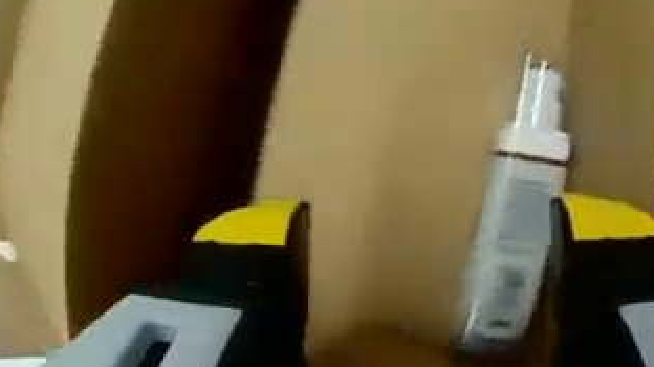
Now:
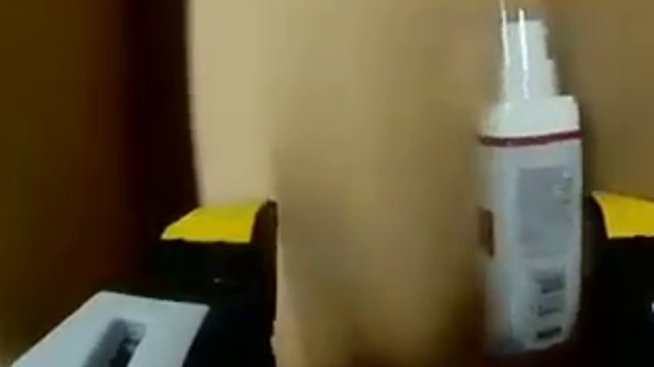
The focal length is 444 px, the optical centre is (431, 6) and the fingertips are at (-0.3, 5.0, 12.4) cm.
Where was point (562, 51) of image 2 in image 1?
[569, 98]
